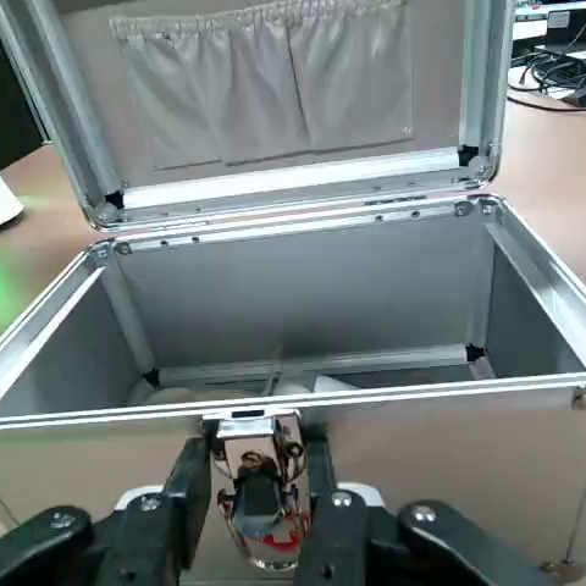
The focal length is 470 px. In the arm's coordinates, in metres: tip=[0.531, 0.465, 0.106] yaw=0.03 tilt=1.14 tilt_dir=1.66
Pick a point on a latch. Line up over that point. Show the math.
Latch: pixel (259, 496)
Spot straight below the gripper: (258, 460)
Error right in the picture ≈ 0.001 m
Error up in the picture ≈ -0.013 m
Picture right, in the arm's axes = (cos(yaw), sin(yaw)) = (cos(0.03), sin(0.03)) = (1.000, 0.030)
Picture up, in the arm's axes = (-sin(yaw), cos(yaw)) = (-0.030, 1.000)
Move = error right · picture right + error up · picture up = 0.001 · (1.000, 0.030) + (-0.013) · (-0.030, 1.000) = (0.001, -0.013) m
New position = tip + move = (0.531, 0.465) + (0.001, -0.013) = (0.532, 0.452) m
Length of the move = √(0.001² + (-0.013)²) = 0.013 m
Already lined up (within 0.02 m)? 0.013 < 0.02, so yes
